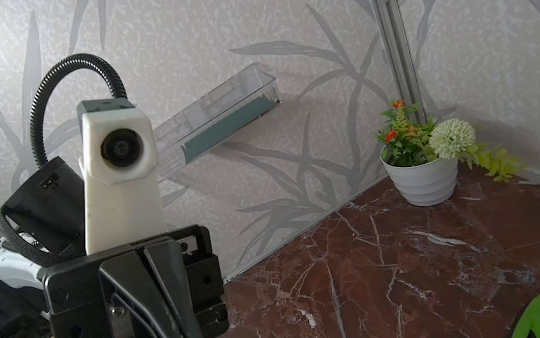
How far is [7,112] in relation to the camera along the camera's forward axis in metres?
0.559

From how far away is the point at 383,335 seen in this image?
0.516 m

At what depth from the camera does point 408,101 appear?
0.836 m

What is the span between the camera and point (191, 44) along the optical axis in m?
0.650

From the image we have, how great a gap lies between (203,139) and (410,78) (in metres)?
0.525

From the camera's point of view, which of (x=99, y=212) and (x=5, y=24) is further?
(x=5, y=24)

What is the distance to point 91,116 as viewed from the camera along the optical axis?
13.4 cm

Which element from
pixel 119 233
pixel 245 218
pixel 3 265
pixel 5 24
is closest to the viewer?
pixel 119 233

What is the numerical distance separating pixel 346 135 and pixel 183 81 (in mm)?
445

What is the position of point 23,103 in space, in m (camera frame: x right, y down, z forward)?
(-0.531, -0.134, 0.566)

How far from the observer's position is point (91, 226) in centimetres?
14.9

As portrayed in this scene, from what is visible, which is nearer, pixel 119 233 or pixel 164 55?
pixel 119 233

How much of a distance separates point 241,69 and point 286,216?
0.399 metres

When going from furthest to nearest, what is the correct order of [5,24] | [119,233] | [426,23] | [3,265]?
[426,23]
[5,24]
[3,265]
[119,233]

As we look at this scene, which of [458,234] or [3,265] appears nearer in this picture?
[3,265]

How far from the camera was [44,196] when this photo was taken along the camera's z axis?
189 mm

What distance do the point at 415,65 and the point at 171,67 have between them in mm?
568

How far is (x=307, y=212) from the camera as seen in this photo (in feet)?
2.918

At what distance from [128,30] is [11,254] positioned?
46.4 cm

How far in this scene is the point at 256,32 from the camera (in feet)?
2.259

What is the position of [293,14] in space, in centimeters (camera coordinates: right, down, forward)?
(4.2, -31.5, 70.4)

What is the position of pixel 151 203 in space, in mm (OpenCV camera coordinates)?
(-72, 19, 167)

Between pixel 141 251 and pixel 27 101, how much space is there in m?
0.639
